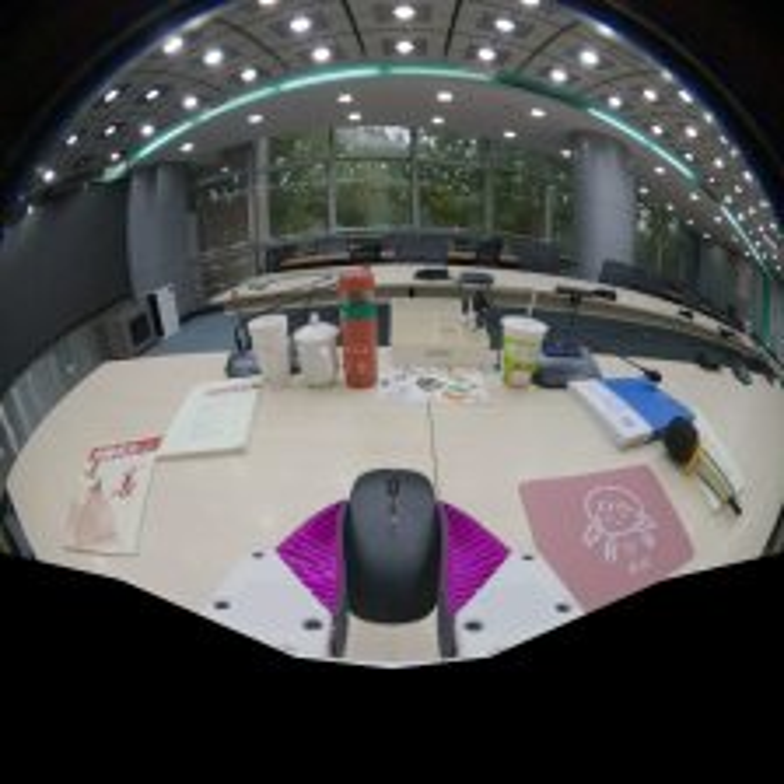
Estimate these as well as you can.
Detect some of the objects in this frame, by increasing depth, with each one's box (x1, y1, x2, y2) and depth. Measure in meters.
1. pink mouse pad: [518, 466, 693, 612], 0.271 m
2. blue and white book: [567, 378, 693, 448], 0.458 m
3. white paper notebook: [158, 378, 259, 458], 0.505 m
4. red bottle: [340, 270, 378, 388], 0.515 m
5. white cup: [500, 315, 550, 388], 0.517 m
6. white lidded mug: [294, 315, 340, 385], 0.545 m
7. white lidded mug: [248, 315, 290, 388], 0.550 m
8. white cup: [248, 315, 287, 350], 0.550 m
9. white cup: [298, 340, 340, 385], 0.570 m
10. white cup: [256, 343, 290, 388], 0.588 m
11. colorful sticker sheet: [378, 368, 490, 402], 0.618 m
12. beige box: [392, 298, 490, 368], 0.689 m

